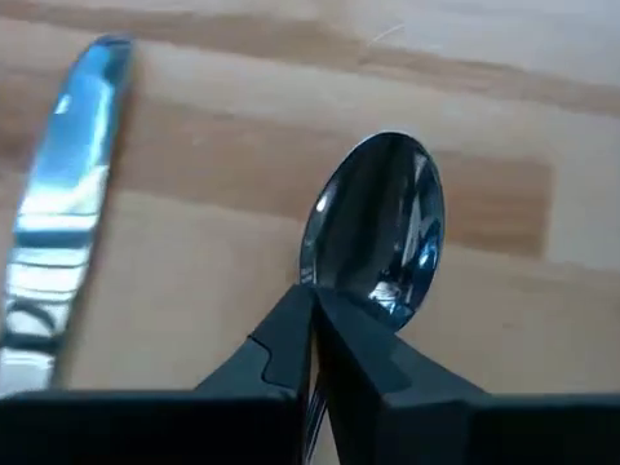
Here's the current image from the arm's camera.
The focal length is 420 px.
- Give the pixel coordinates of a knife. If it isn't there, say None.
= [56, 246]
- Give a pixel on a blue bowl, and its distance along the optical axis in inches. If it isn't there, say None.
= None
